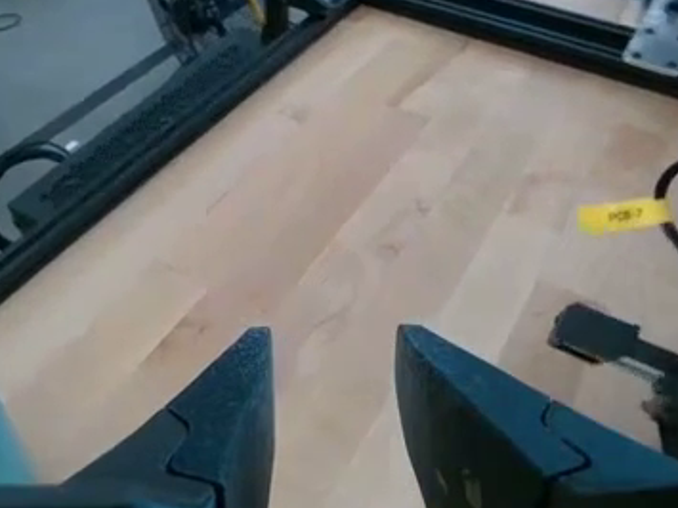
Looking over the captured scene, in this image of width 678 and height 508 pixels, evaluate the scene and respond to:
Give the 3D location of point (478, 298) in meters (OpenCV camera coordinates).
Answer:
(0.096, 0.031, 0.449)

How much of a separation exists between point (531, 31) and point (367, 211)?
32.4cm

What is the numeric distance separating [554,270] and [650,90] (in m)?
0.280

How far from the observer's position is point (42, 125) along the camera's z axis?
2078 millimetres

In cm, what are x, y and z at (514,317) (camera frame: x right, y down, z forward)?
(11.9, 4.3, 44.0)

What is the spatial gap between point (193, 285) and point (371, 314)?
0.128 m

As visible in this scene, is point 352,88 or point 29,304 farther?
point 352,88

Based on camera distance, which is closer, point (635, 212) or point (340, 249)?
point (340, 249)

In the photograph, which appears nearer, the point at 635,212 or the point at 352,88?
the point at 635,212

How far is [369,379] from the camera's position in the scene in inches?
15.74

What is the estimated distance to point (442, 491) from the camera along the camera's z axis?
3.44 inches

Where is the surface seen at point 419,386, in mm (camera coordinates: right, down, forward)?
(11, 19, 93)

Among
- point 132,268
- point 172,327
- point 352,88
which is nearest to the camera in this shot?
point 172,327

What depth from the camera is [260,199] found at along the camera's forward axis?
1.653 feet

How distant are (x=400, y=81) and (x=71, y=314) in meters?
0.392

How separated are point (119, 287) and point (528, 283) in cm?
29.5

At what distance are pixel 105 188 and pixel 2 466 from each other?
0.254 meters

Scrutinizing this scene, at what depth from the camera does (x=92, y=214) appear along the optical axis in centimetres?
46.7

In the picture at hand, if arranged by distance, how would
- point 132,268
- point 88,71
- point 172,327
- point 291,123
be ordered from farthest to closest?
point 88,71, point 291,123, point 132,268, point 172,327

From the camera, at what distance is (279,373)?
39.7 cm

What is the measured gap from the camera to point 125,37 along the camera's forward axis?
2.509 meters

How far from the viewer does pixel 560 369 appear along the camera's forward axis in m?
0.415

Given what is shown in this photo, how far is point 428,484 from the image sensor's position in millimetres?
92
